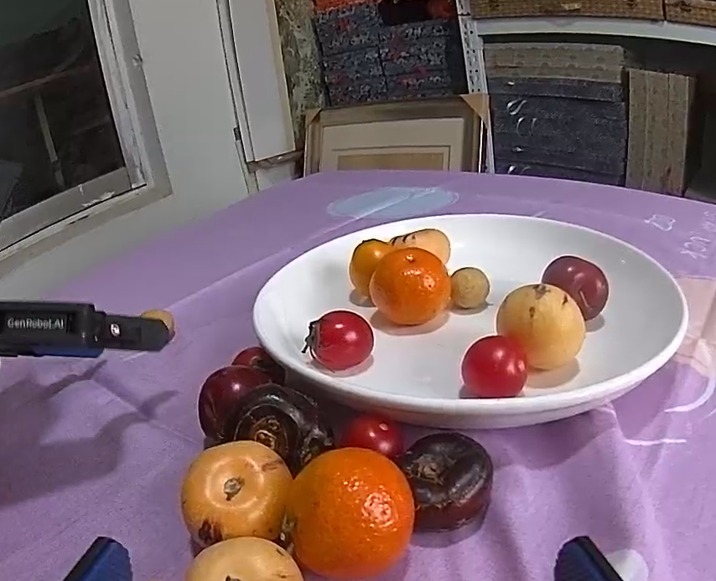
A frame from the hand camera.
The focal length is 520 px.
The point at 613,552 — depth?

~5.6 in

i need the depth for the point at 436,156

~57.7 in

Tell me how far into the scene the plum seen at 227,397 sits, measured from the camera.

~8.9 in

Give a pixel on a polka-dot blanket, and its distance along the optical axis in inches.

I can't tell, because I don't see any polka-dot blanket.

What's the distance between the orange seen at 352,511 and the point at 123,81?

~63.6 in

